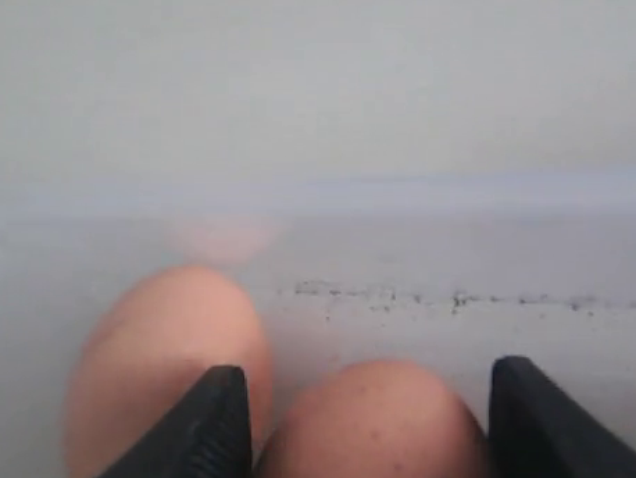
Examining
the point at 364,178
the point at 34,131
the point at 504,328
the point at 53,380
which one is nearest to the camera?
the point at 504,328

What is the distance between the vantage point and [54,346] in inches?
8.31

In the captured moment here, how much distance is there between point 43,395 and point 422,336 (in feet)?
0.382

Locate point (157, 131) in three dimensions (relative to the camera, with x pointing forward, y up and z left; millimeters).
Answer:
(216, 34, 50)

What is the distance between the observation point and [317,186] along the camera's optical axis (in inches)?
7.33

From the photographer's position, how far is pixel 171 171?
209mm

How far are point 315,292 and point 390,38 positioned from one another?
2.88 inches

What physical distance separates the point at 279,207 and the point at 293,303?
1.09 inches

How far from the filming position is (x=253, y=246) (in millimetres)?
190

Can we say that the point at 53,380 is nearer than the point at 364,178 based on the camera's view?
No

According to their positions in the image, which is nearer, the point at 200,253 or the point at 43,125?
the point at 200,253

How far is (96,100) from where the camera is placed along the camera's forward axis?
9.09 inches

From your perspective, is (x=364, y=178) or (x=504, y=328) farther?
(x=364, y=178)

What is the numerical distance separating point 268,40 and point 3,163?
0.343 ft

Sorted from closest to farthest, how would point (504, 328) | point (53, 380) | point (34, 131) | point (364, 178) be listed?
point (504, 328), point (364, 178), point (53, 380), point (34, 131)

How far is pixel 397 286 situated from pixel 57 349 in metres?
0.107

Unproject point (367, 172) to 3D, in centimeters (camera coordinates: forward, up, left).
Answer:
(18.0, 1.8, -1.3)

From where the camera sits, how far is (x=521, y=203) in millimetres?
160

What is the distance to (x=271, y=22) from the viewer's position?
0.208 meters

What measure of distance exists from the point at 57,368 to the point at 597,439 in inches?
6.51

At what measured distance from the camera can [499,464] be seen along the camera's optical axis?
112 millimetres

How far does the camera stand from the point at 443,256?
166 mm

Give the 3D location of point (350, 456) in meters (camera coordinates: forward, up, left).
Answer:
(0.100, -0.031, -0.005)
